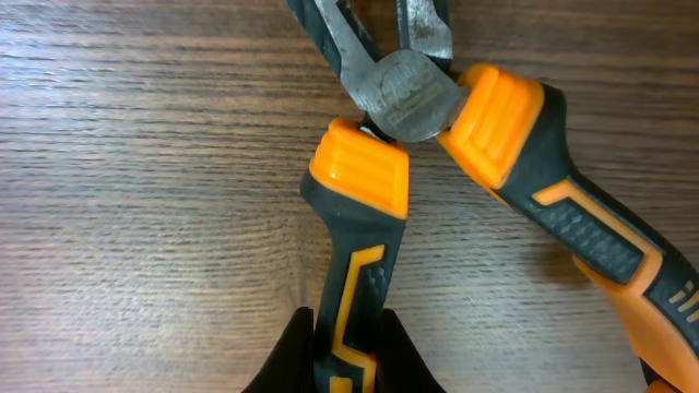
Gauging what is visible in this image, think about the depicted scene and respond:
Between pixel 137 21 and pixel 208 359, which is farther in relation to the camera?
pixel 208 359

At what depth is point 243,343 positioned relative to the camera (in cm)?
11.2

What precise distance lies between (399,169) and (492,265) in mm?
58

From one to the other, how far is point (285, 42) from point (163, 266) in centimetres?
7.1

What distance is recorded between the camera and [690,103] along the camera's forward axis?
0.091 meters

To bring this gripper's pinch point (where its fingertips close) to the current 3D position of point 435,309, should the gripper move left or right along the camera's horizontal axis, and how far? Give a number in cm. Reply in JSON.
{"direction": "right", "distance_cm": 2.8}

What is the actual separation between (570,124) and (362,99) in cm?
6.1

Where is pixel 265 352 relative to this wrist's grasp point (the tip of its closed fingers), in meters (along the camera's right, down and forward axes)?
(-0.026, 0.016, 0.019)

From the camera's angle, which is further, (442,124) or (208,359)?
(208,359)

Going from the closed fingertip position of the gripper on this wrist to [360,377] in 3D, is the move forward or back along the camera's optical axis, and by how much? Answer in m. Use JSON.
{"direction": "back", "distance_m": 0.023}

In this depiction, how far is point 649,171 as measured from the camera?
9.7 cm

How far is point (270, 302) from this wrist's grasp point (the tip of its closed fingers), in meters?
0.026

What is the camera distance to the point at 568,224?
66mm

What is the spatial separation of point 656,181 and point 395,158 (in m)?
0.084

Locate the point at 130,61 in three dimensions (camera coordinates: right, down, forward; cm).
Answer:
(-5.1, -3.1, 8.2)

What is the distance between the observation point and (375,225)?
68mm

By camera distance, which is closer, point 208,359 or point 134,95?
point 134,95

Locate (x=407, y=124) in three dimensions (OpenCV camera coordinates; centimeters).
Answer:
(1.1, -1.3, 6.5)

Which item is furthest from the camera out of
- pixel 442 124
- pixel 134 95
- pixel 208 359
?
pixel 208 359

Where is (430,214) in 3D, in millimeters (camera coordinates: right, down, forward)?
(24, 5, 99)

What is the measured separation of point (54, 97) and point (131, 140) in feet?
0.064

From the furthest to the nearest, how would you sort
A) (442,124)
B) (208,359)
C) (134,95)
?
(208,359), (134,95), (442,124)

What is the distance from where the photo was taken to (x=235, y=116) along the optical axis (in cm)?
8.8

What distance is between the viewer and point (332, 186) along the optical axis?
6.6 cm

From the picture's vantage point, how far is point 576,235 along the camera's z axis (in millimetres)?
67

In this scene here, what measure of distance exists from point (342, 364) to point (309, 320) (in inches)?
0.55

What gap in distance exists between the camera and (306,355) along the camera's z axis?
0.068 meters
